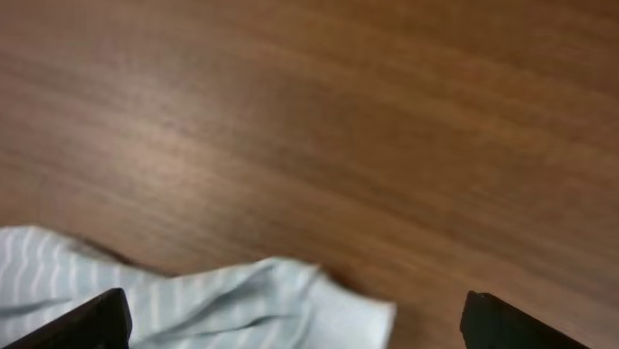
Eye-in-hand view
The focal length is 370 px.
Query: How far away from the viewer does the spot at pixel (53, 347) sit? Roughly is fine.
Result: 6 cm.
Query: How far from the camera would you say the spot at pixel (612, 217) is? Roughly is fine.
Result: 16 cm.
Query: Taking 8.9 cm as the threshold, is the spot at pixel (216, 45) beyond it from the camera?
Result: Yes.
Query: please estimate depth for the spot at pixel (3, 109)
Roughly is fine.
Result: 21 cm.
